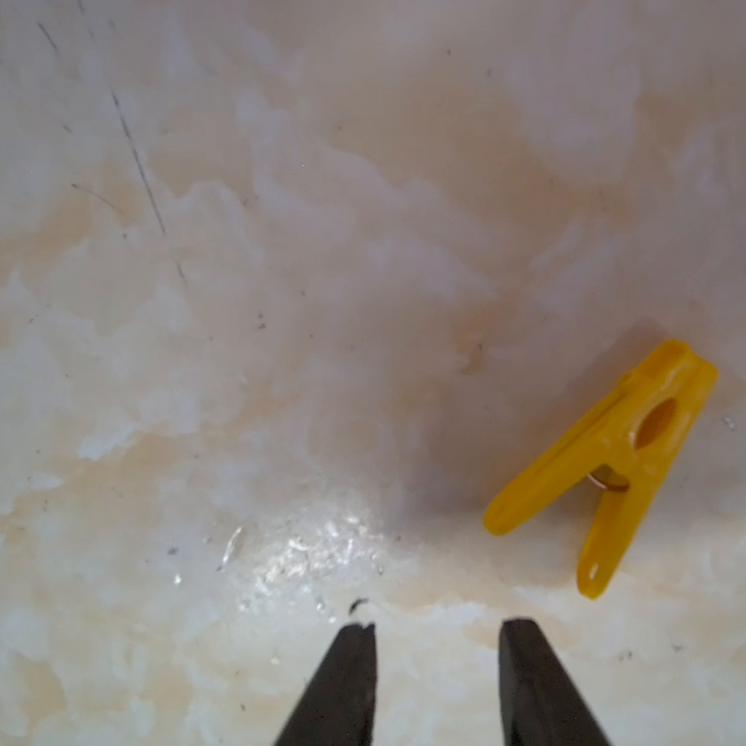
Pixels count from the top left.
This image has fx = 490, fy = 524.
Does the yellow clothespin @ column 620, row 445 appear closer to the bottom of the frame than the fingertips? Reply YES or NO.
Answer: NO
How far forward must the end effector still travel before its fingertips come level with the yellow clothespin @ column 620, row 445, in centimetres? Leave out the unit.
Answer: 2.7
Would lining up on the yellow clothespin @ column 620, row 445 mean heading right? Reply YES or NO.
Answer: YES
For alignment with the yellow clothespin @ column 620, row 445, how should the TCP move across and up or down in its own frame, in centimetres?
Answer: 3.6 to the right and 3.1 up
